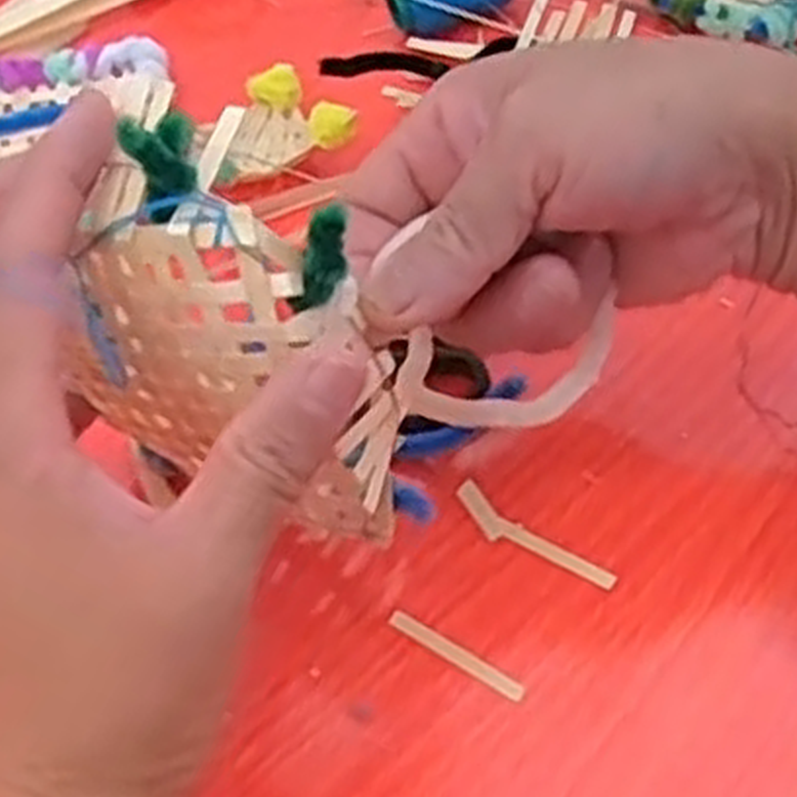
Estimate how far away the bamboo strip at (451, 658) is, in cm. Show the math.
Edge pixels: (391, 617), (523, 697)
Actual size ≈ 4.0 cm
Size in the image = √((523 − 391)² + (697 − 617)²) = 154 px
Focal length ≈ 1220 px
Depth = focal length × actual size ÷ size in the image = 1220 × 4.0 ÷ 154 = 31.7 cm
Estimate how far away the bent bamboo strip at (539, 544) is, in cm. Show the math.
Edge pixels: (457, 489), (611, 591)
Actual size ≈ 5.1 cm
Size in the image = √((611 − 457)² + (591 − 489)²) = 185 px
Depth = focal length × actual size ÷ size in the image = 1220 × 5.1 ÷ 185 = 33.6 cm
